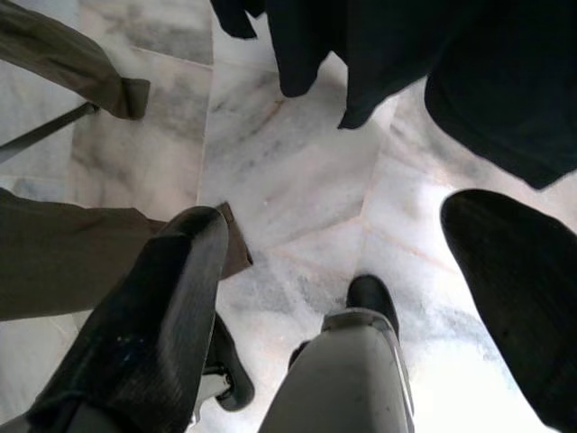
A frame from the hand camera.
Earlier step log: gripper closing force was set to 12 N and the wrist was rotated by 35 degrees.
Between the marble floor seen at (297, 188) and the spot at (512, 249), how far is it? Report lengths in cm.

56.0 cm

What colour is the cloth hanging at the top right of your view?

Black

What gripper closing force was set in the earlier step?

12 N

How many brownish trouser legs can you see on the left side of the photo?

There are two brownish trouser legs.

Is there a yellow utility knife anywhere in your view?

No, there is no yellow utility knife in view.

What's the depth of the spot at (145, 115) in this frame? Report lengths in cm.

70.7 cm

